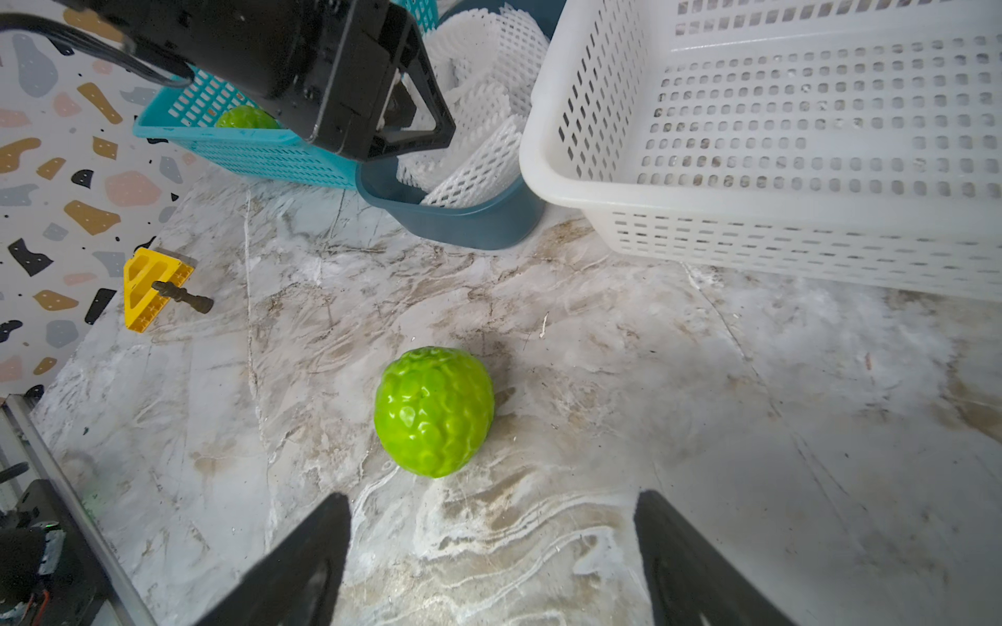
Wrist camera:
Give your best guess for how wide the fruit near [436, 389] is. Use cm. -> About 6.9 cm.
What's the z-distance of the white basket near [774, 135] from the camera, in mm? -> About 244 mm.
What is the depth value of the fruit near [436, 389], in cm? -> About 19.4 cm.
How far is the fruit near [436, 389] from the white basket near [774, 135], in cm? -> About 27.9 cm.
